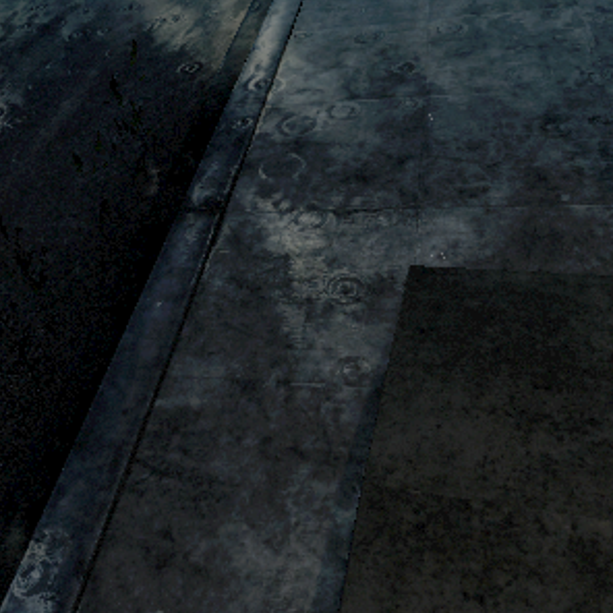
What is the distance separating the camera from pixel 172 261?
4.06 meters

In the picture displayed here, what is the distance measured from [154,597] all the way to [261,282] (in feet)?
5.95

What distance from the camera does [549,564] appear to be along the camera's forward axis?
2340 mm

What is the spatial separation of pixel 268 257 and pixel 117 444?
144 cm

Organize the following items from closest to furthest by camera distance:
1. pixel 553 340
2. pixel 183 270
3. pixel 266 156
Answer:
pixel 553 340 < pixel 183 270 < pixel 266 156

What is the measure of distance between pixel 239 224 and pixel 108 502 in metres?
1.98

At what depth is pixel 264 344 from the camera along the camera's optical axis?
3521 millimetres

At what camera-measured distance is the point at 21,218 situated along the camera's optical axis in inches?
202

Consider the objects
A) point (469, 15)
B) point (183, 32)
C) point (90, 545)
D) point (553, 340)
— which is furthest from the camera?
point (183, 32)

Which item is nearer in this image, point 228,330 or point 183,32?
point 228,330

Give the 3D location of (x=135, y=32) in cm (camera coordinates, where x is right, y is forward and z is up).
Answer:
(-198, 747, 316)

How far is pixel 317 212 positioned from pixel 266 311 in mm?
895

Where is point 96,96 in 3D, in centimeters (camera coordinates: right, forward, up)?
(-211, 647, 210)

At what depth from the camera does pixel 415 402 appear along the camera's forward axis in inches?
116

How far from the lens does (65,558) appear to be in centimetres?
279

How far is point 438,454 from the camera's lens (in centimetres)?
272

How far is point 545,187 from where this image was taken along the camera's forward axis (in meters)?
4.12

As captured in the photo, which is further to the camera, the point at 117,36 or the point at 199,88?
the point at 117,36

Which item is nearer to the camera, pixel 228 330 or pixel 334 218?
pixel 228 330

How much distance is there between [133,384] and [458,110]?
10.1 feet

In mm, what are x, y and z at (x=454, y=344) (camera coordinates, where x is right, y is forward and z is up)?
(703, 3229, -181)

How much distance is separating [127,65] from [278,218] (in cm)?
371

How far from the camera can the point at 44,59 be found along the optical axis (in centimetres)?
732
